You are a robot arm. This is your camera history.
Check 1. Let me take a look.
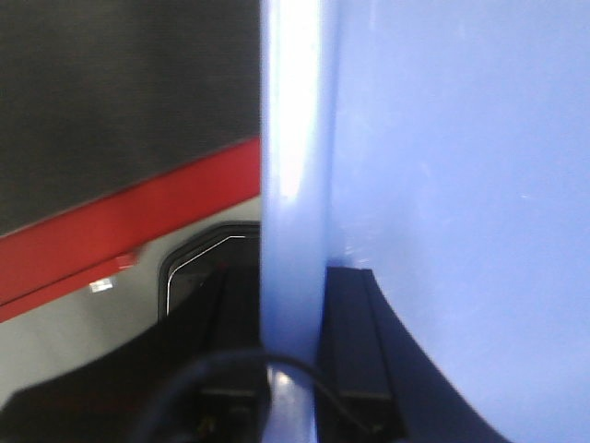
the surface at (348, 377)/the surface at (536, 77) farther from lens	The surface at (536, 77)
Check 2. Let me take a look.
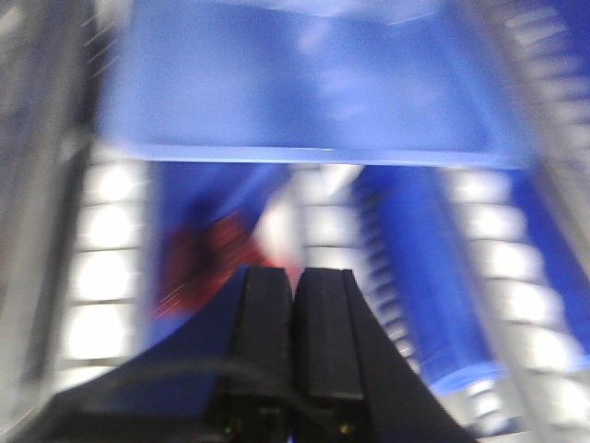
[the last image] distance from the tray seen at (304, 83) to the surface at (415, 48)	13.2 cm
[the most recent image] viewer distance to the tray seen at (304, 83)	41.0 cm
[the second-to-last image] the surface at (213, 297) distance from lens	9.9 cm
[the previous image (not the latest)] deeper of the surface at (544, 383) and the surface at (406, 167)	The surface at (544, 383)
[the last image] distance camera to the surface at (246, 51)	41.1 cm
